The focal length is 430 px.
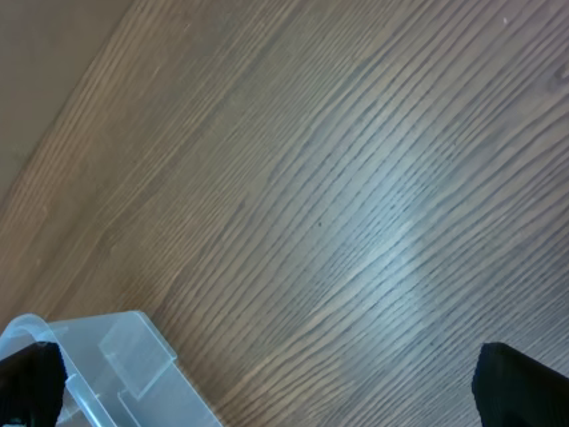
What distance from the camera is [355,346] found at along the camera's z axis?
373 mm

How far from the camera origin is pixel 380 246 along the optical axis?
0.365 metres

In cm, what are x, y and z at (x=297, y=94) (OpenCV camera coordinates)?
(1.1, -10.8, 39.2)

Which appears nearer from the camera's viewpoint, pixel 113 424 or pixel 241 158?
pixel 113 424

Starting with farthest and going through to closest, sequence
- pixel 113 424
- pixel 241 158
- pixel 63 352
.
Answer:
pixel 241 158 → pixel 63 352 → pixel 113 424

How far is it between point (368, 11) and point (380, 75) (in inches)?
2.25

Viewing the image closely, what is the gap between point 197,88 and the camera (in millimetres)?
430

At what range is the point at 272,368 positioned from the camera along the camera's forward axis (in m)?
0.400

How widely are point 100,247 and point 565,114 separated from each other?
45.2 centimetres

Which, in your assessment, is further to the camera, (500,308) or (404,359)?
(404,359)

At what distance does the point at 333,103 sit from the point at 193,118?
0.144m

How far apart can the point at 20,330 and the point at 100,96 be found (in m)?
0.266

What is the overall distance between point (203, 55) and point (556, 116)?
31.1 centimetres

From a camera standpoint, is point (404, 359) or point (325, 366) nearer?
point (404, 359)

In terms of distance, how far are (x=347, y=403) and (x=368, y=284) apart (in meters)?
0.105

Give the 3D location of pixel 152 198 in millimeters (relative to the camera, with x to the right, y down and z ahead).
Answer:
(-140, -16, 450)

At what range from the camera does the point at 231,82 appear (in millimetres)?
416

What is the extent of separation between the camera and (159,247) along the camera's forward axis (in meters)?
0.447

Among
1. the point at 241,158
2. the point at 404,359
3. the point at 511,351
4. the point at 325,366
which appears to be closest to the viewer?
the point at 511,351

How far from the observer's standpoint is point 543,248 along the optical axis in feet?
1.059

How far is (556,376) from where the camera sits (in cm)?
7.5

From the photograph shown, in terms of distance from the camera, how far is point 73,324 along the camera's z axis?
1.205 feet

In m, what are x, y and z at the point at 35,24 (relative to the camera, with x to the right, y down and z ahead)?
(-0.247, -0.187, 0.410)
